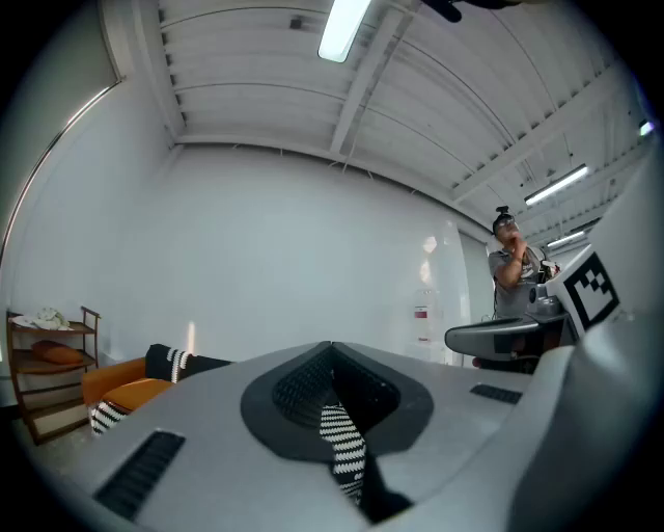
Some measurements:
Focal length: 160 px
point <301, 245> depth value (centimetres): 132
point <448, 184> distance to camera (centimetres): 192
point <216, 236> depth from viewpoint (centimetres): 113
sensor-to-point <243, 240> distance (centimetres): 119
